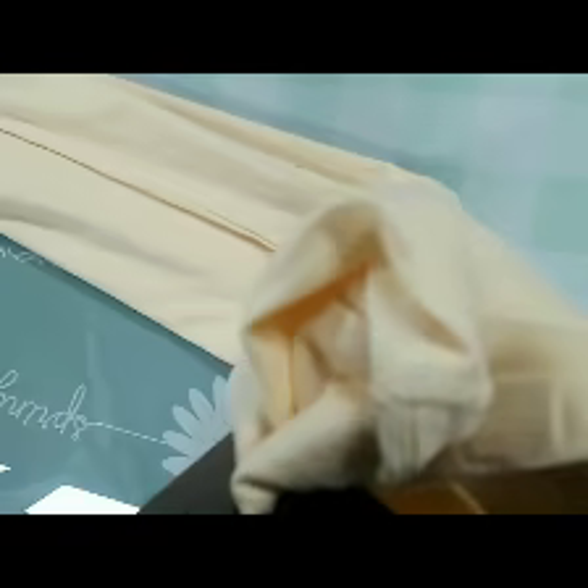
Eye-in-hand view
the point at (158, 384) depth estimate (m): 0.448
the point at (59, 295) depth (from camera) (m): 0.471
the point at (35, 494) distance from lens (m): 0.500
